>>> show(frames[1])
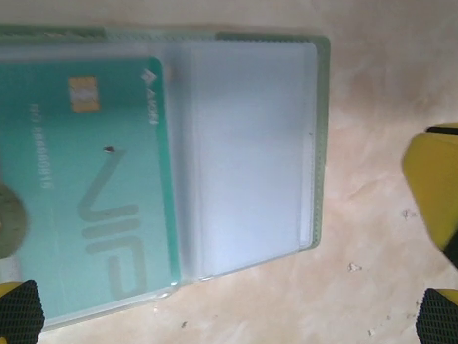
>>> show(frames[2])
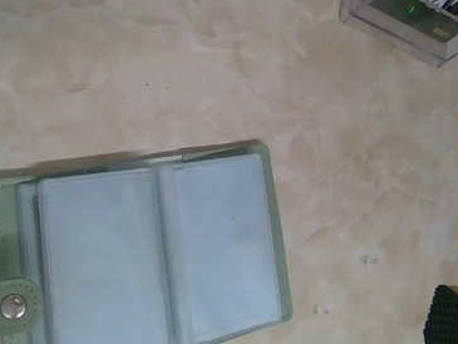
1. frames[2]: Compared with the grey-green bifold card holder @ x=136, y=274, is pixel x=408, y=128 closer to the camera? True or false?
false
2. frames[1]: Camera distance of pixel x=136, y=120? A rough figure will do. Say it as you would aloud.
one hundred thirty-nine millimetres
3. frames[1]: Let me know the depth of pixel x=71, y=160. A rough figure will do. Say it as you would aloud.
one hundred thirty-one millimetres
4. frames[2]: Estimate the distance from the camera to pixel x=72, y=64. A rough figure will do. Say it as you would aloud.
two hundred forty-one millimetres
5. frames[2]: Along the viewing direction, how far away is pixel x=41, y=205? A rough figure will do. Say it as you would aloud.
two hundred twenty-eight millimetres
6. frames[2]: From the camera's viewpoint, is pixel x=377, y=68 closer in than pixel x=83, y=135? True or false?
false
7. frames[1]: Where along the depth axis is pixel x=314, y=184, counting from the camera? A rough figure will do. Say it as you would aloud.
one hundred ninety-one millimetres
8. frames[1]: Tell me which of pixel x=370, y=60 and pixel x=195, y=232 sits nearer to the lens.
pixel x=195, y=232
